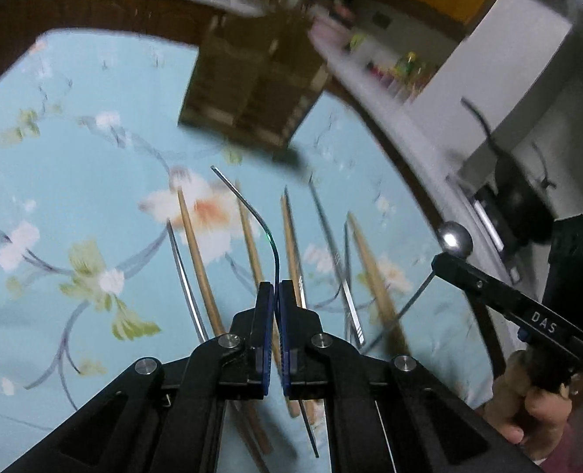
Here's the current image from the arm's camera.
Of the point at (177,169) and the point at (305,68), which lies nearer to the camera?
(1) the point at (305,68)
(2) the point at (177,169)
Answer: 2
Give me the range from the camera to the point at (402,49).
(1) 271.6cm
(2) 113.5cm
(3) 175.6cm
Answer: 2
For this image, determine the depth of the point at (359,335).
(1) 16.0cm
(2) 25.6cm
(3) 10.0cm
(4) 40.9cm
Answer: 2
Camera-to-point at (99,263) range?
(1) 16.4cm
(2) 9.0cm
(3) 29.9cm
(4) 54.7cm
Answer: 1
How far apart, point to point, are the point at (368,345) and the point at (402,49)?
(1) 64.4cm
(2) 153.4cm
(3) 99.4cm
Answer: 2
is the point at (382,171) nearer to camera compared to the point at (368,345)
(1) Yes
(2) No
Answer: 2
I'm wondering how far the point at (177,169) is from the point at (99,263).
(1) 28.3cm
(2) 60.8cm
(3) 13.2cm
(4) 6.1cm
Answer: 3
